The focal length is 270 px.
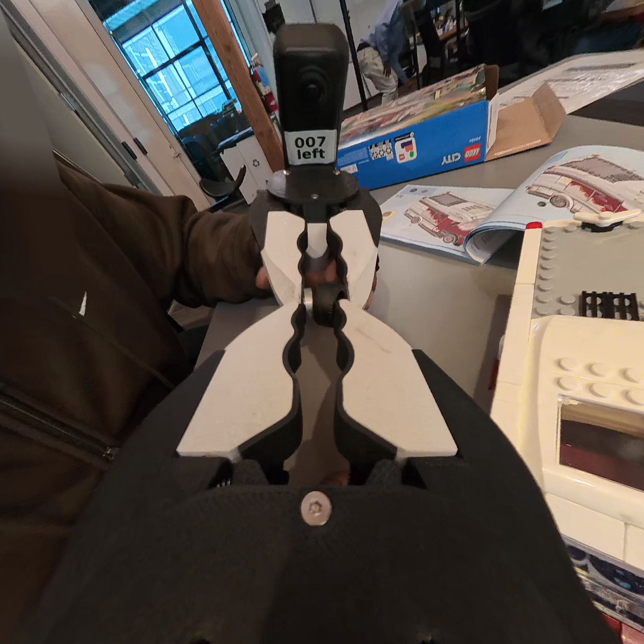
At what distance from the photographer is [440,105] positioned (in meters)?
0.385

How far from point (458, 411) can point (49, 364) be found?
286 mm

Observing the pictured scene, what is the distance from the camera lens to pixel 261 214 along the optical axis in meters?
0.192

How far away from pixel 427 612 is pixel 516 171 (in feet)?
1.468

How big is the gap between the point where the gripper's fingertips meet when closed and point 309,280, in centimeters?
9.2

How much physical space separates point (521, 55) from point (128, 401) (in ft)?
8.166

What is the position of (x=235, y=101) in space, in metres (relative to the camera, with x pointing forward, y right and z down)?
(3.967, -1.268, -3.233)

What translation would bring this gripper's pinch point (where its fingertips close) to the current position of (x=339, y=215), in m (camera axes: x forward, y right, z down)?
(0.050, 0.013, -0.068)

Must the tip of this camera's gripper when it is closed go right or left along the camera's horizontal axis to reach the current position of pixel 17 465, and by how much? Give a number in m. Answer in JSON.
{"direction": "left", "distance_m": 0.198}

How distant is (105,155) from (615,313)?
11.849 ft

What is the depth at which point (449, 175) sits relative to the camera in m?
0.404

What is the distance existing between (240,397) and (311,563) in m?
0.043

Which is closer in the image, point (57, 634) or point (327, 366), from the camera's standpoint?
point (57, 634)

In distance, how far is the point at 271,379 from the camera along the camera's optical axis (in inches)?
3.25

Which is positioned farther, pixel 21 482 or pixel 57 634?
pixel 21 482

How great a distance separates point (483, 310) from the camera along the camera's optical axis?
0.222 m

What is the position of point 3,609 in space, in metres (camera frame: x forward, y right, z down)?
(0.146, -0.172, 0.155)

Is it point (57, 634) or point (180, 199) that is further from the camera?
point (180, 199)

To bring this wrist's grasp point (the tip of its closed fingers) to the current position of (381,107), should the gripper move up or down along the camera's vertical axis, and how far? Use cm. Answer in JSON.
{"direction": "up", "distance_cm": 40.4}

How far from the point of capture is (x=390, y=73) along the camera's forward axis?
3.074m

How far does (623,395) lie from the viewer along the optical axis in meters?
0.085

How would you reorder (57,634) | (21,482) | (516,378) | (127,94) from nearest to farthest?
(57,634), (516,378), (21,482), (127,94)

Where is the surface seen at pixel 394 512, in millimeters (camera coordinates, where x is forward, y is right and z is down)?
(49, 13, 35)

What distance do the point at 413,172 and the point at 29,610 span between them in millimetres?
578

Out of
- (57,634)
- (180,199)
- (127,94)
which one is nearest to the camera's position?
(57,634)

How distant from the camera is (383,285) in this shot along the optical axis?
29.1cm

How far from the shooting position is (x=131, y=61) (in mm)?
3658
